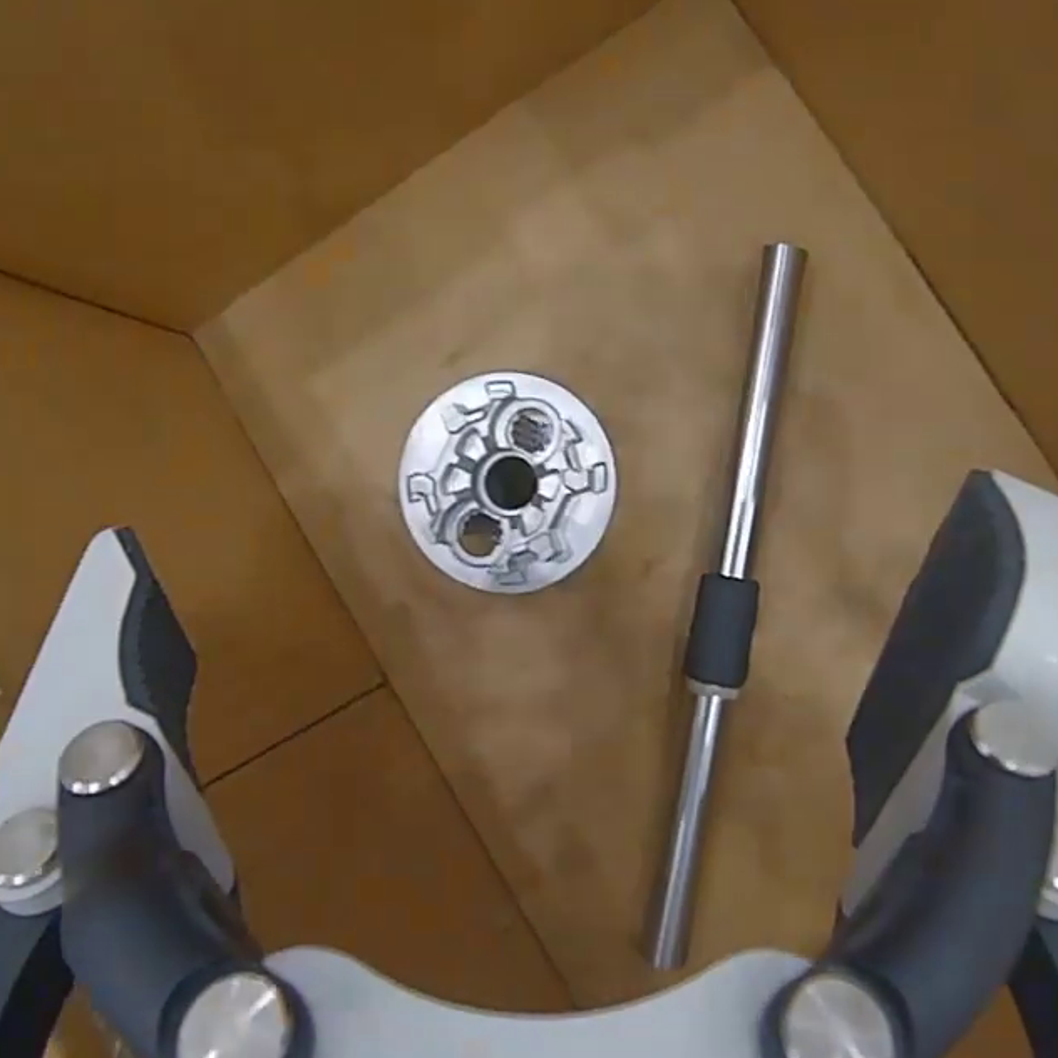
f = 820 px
Would a ruler show the round metal disc at pixel (504,476) as wider than 4 centimetres?
yes
I'd like the distance from the camera to the round metal disc at pixel (504,476).
about 27.5 centimetres
